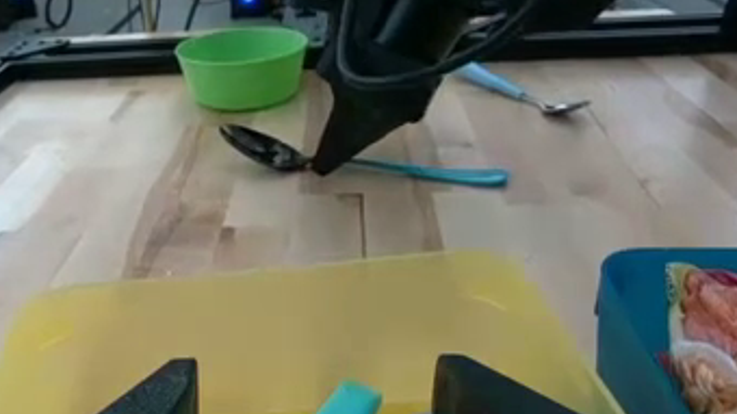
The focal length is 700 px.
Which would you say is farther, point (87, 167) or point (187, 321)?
point (87, 167)

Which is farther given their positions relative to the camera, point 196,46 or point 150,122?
point 196,46

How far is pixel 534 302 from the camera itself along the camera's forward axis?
255mm

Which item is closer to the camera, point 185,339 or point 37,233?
point 185,339

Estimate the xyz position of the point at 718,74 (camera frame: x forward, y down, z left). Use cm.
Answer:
(68.2, -11.4, -30.2)

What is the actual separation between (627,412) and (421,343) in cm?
7.5

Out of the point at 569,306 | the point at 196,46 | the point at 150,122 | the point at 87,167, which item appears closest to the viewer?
the point at 569,306

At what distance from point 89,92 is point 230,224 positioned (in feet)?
1.09

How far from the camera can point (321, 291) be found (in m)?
0.27

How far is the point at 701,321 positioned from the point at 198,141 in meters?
0.41

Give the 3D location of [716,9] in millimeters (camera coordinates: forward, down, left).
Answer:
(776, -193, -339)

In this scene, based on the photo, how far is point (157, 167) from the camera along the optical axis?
516 mm

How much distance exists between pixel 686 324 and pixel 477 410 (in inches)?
6.85

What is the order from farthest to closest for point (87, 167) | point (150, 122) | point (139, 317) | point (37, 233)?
point (150, 122) → point (87, 167) → point (37, 233) → point (139, 317)

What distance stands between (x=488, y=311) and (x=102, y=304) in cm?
14.5

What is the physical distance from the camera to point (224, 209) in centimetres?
45.7

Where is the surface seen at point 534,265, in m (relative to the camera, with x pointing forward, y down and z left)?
(0.399, 0.033, -0.088)

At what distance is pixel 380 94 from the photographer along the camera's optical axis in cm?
40.1

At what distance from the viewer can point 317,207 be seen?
0.46 m

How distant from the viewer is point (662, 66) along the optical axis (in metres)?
0.70

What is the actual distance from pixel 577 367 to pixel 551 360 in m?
0.01

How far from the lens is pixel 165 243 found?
0.42 metres

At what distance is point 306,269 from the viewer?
0.861 ft
